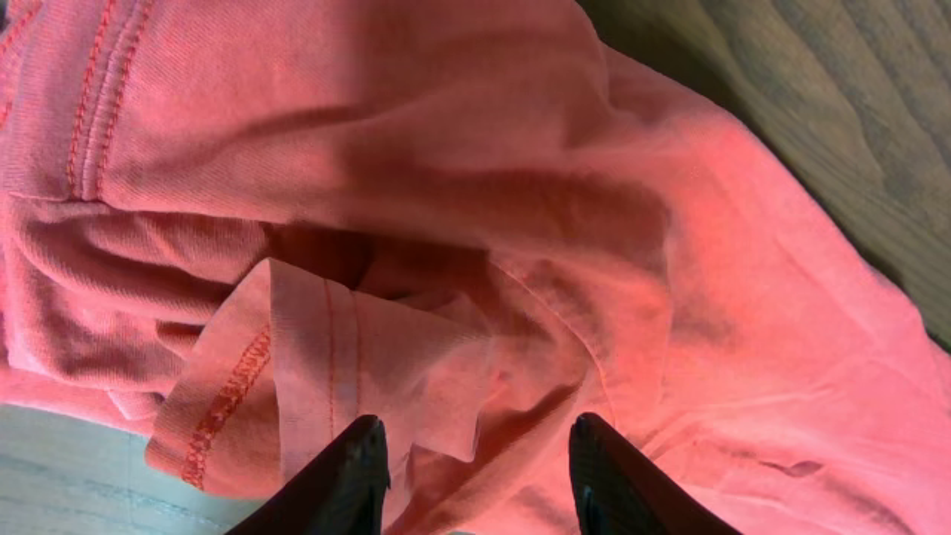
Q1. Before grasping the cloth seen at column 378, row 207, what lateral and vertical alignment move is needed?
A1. left by 2.9 cm / up by 2.6 cm

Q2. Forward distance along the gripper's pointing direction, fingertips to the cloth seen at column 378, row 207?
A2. around 6.5 cm

